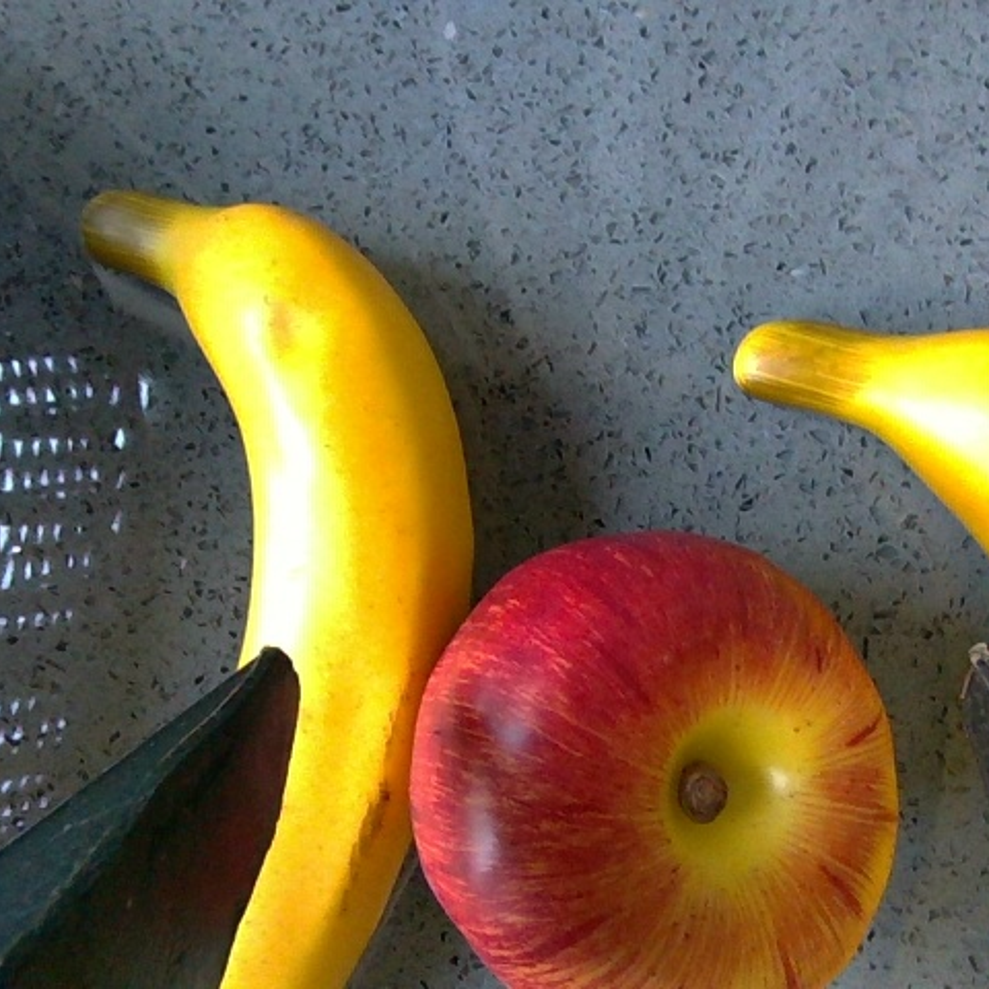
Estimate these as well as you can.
Prompt: Per the end effector's camera, does it need to go up or down to point at the apple at pixel (654, 765)? Answer in JSON.
Response: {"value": "down"}

Prompt: how far left-right is the flanking bananas at pixel (334, 518) relative to the hand
Give it in inches. Answer in JSON. Positive means right.
Response: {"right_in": -1.8}

Prompt: Tell me whether the jaws would still fall short of the flanking bananas at pixel (334, 518) once pushed 3 inches along their axis. Answer in JSON.
Response: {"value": false}

